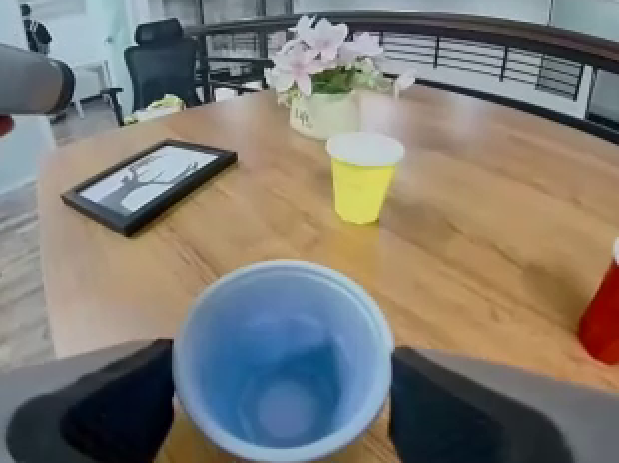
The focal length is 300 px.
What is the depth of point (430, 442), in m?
0.060
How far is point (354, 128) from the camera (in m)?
0.500
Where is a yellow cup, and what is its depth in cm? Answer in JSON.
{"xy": [362, 172], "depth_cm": 26.9}
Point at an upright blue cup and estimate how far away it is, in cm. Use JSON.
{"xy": [282, 368], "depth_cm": 11.0}
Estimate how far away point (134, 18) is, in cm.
231.7
